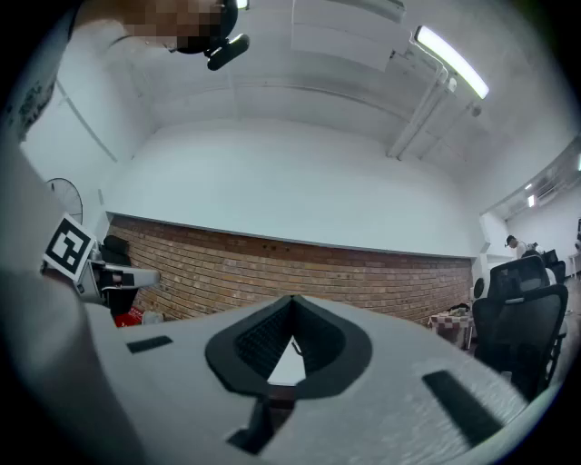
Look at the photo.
In this image, the depth of the surface at (349, 209) is roughly 1145 millimetres.
The straight-line distance between the surface at (240, 245) and the surface at (266, 253) is 236 millimetres.
Measured from the camera, the surface at (253, 128) is 1513 millimetres away.
The surface at (266, 253) appears at a camera distance of 1100 millimetres.
